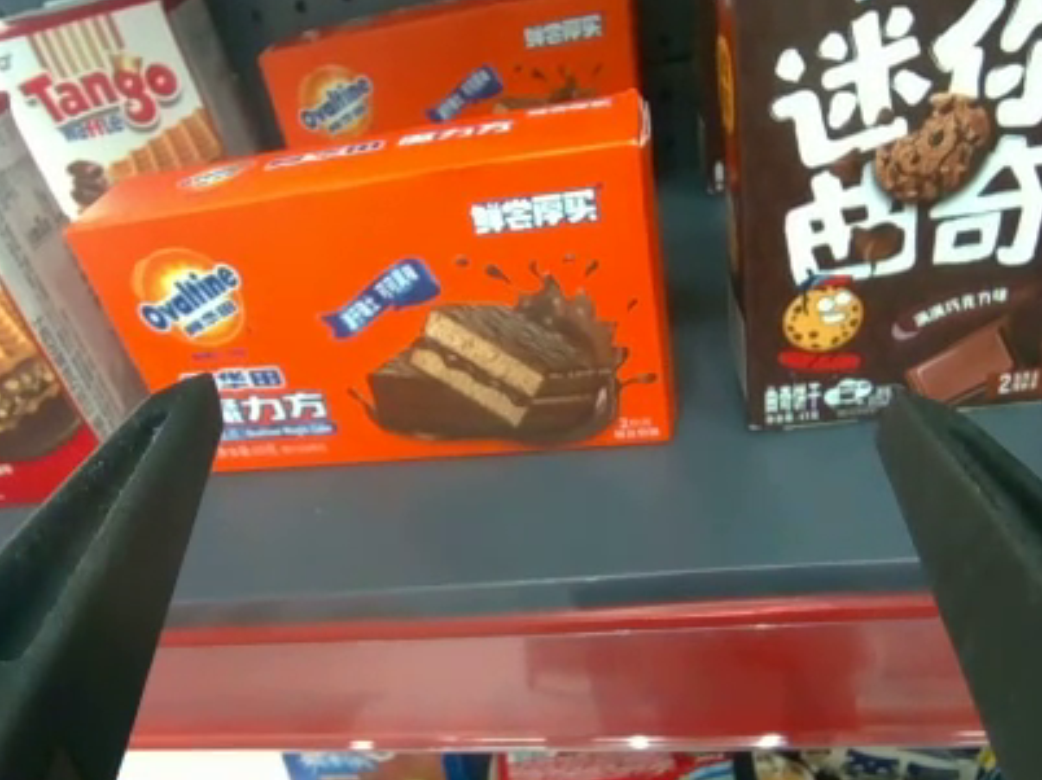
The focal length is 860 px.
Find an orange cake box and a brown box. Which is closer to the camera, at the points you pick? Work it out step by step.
Orange cake box: pixel (397, 281), depth ≈ 25.4 cm
Brown box: pixel (929, 110), depth ≈ 20.3 cm
Compare the depths: 20.3 < 25.4
Answer: brown box
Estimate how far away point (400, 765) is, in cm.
58.7
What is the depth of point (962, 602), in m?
0.10
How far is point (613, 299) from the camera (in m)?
0.25
